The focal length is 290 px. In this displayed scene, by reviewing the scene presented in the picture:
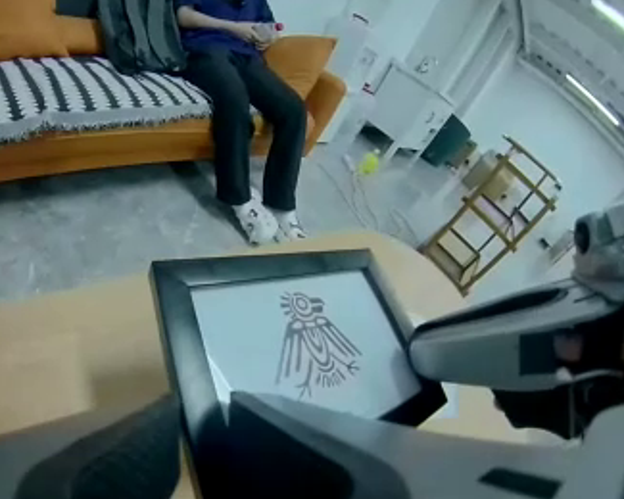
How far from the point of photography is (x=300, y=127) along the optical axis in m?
1.02

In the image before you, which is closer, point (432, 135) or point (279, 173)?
point (279, 173)

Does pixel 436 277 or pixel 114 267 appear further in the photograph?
pixel 114 267

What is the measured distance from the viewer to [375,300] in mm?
178

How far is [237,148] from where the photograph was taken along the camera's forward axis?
0.90m

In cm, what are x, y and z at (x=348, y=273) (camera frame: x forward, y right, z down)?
(17.1, 2.1, 1.3)

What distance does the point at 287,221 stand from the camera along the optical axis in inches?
43.48

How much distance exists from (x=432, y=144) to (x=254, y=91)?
3331mm

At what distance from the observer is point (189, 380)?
98 millimetres

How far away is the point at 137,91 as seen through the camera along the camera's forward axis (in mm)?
637

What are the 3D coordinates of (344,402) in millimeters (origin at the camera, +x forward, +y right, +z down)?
(135, 19, 72)

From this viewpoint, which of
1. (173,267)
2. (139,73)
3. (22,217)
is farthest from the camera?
(139,73)

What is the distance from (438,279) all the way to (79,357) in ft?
1.84

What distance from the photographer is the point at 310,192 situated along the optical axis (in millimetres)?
1530

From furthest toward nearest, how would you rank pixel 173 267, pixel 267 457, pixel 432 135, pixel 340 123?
pixel 432 135 → pixel 340 123 → pixel 173 267 → pixel 267 457

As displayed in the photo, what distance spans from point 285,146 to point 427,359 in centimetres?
98.3

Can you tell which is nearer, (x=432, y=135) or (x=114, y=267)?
(x=114, y=267)

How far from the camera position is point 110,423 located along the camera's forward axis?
60 millimetres

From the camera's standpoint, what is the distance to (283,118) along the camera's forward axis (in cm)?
98.7

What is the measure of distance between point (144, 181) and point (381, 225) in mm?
1286

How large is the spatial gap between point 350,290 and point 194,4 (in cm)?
132.9

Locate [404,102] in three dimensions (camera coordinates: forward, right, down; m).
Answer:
(2.561, 0.881, -1.279)

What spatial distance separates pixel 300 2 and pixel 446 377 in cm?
190.5
